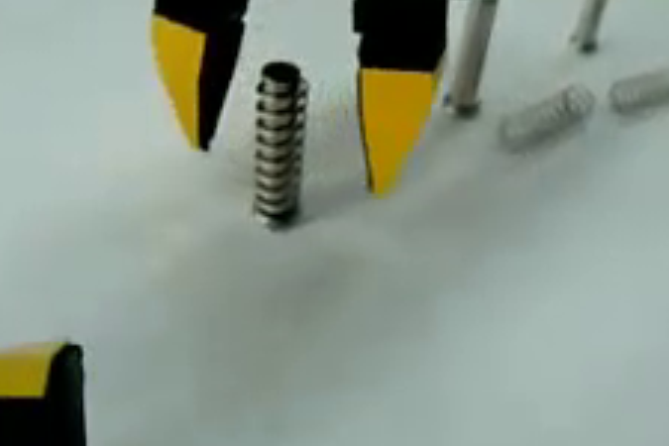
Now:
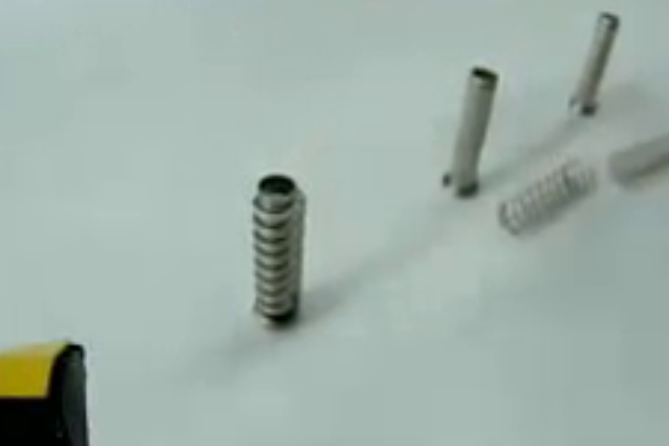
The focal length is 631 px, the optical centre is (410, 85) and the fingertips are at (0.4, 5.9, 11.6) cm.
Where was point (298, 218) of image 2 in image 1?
[303, 108]
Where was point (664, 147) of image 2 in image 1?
[663, 79]
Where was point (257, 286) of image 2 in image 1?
[257, 183]
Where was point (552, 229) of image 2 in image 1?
[553, 153]
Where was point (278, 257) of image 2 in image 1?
[280, 147]
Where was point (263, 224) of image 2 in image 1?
[266, 110]
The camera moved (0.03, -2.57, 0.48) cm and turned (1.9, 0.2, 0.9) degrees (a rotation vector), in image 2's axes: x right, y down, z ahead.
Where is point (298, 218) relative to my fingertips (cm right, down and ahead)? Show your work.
Same point in image 1: (303, 108)
Lens distortion: small
Without the rotation = (303, 108) rotated by (-1.9, -0.2, -0.9) degrees = (301, 131)
Shift in y = 131 - 218 = -87 px
Pixels from centre = 131 - 85 = 46 px
Depth = (focal length * move down - pixels from centre * move ahead) / shift = (631 * (-2.57) - 46 * 0.48) / (-87) = (-1621.67 - 22.08) / (-87) = -1643.75 / (-87) = 18.9 cm
Right of the camera = (x - centre x) * depth / focal length = (298 - 410) * 18.9 / 631 = -3.4 cm
Down from the camera = (y - centre y) * depth / focal length = (218 - 85) * 18.9 / 631 = 4.0 cm
Offset = (right, down, depth) - fingertips = (-3.4, 4.0, 18.9) - (0.4, 5.9, 11.6) = (-3.8, -1.9, 7.3) cm
Between the fingers? no
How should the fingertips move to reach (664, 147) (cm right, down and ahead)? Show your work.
Same point in image 1: (663, 79)
Lens distortion: too large to triangulate
Estimated depth: about 30.7 cm
Right of the camera: about 13.2 cm
Down from the camera: about 3.2 cm
Offset = (right, down, depth) - fingertips = (13.2, 3.2, 30.7) - (0.4, 5.9, 11.6) = (12.8, -2.7, 19.1) cm
Between the fingers? no
